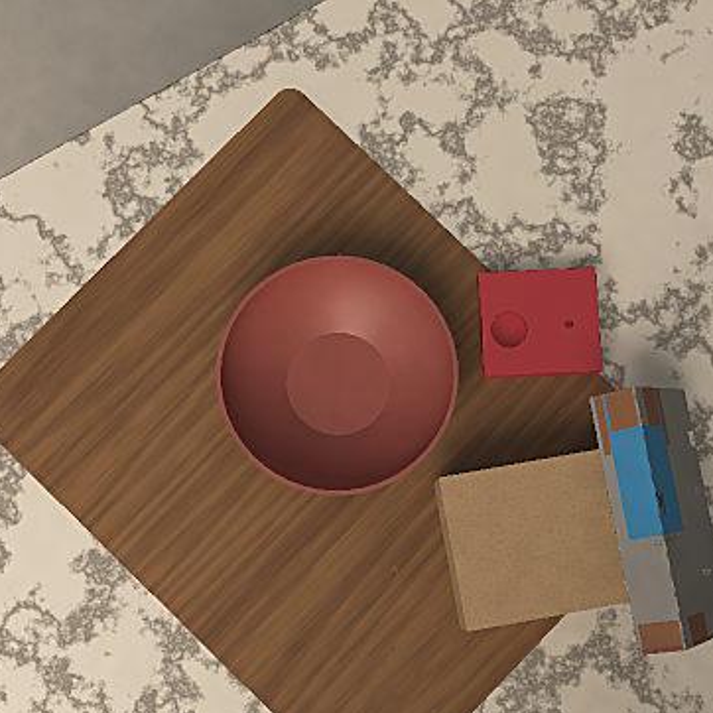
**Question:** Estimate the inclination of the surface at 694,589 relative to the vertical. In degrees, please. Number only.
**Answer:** 37

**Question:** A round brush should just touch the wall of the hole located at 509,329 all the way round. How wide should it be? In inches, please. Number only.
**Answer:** 1.0

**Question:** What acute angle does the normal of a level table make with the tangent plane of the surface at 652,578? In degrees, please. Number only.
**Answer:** 53

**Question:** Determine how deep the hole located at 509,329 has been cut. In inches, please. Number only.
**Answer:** 0.3

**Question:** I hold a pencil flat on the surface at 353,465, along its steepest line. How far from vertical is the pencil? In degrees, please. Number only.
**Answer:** 51

